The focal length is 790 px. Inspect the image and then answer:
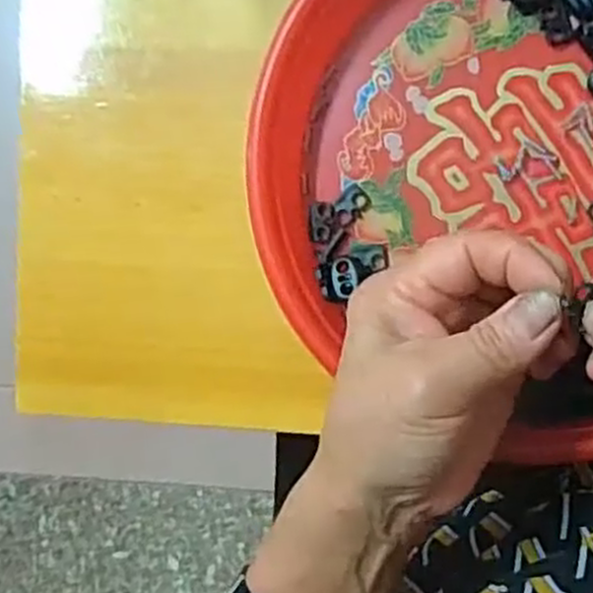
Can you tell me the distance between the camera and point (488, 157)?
1.117 ft

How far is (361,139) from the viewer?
1.164ft

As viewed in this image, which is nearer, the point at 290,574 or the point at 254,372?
the point at 290,574

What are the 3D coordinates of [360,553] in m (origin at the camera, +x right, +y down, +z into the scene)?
(0.024, 0.095, 0.286)

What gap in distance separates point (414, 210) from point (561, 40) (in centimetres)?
9.6

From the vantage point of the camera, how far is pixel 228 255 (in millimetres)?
379

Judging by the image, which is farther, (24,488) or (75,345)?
(24,488)

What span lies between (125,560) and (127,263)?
0.664 meters

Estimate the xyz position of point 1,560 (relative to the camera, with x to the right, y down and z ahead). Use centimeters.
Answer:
(-34.6, 31.8, 98.9)

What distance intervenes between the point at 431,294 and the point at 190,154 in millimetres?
153

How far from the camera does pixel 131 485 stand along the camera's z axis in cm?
93.6

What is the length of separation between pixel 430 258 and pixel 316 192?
10.2cm

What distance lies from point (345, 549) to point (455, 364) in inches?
3.32

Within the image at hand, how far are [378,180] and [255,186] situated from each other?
0.181ft

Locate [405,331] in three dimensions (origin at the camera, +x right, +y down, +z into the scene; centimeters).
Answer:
(3.9, 1.2, 27.1)

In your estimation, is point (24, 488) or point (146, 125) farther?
point (24, 488)

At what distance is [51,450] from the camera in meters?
0.970

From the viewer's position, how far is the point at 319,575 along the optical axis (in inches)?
11.43

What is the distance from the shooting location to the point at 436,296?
0.273 metres

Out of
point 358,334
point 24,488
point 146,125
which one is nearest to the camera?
point 358,334

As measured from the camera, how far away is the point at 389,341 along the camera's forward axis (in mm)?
269

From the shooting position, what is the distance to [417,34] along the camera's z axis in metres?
0.348

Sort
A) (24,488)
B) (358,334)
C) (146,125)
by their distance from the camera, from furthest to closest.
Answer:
(24,488) → (146,125) → (358,334)
